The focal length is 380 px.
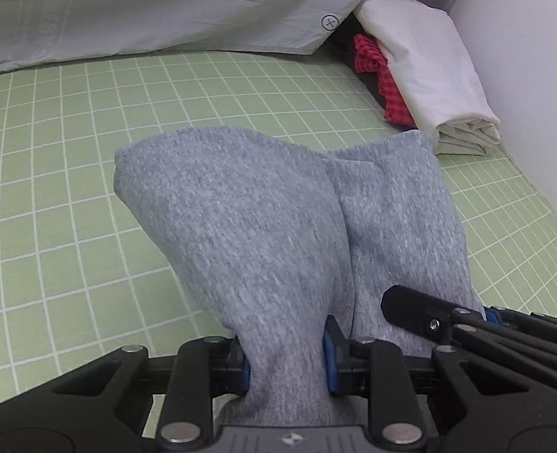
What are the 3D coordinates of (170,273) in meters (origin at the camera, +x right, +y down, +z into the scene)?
(-0.089, 0.039, 0.299)

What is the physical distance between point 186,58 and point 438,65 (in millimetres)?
393

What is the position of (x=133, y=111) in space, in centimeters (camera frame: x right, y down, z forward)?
(-17.5, -13.8, 41.4)

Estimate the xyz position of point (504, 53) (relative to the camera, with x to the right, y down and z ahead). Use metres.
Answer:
(0.446, -0.348, 0.586)

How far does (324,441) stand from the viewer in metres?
0.058

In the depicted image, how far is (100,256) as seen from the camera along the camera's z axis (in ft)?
0.956

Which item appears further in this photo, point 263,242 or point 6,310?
point 6,310

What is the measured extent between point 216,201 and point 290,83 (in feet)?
1.529

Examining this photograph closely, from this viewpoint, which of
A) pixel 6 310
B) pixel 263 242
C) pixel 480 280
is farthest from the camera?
pixel 480 280

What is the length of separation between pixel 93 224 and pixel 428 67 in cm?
48.0

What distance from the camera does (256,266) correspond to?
12.2 centimetres

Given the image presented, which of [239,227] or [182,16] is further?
[182,16]

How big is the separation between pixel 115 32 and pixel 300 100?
0.297 meters

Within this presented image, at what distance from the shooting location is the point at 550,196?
57.7cm

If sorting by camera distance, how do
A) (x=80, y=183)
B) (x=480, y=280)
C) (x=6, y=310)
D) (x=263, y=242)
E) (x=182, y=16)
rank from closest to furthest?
(x=263, y=242)
(x=6, y=310)
(x=80, y=183)
(x=480, y=280)
(x=182, y=16)

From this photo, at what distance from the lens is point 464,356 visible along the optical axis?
0.087 meters

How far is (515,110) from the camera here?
0.604 meters

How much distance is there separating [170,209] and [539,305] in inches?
19.24

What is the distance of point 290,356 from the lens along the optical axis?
11.0cm

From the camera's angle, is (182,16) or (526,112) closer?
(182,16)

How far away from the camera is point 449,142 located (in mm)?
546

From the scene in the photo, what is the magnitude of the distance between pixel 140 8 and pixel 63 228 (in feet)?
1.159

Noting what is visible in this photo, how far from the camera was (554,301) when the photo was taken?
0.422m
